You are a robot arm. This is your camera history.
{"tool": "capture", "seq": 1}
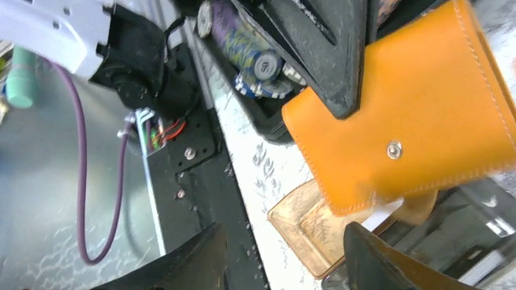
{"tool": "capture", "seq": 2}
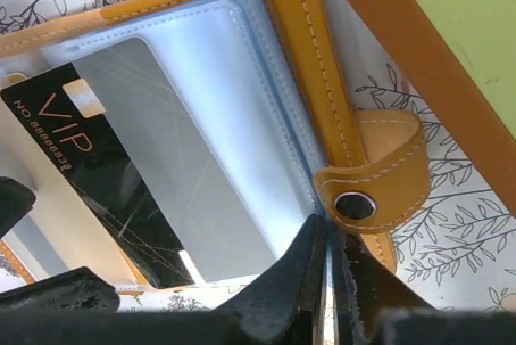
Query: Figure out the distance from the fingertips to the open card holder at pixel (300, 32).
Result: 2.3 inches
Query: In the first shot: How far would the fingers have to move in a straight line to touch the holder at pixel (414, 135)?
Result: 3.0 inches
